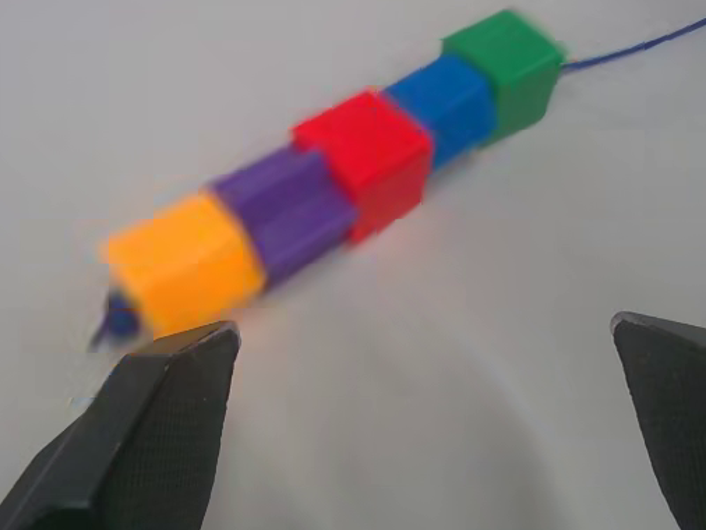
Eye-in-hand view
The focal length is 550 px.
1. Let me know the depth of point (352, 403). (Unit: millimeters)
Maybe 158 millimeters.
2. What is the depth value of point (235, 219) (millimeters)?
Roughly 159 millimeters.
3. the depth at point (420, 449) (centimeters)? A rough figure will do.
15 centimeters from the camera.
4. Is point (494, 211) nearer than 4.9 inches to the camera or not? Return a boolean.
False
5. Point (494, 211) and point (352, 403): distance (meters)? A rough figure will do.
Around 0.09 meters.
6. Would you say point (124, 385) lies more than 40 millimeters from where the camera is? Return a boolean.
True
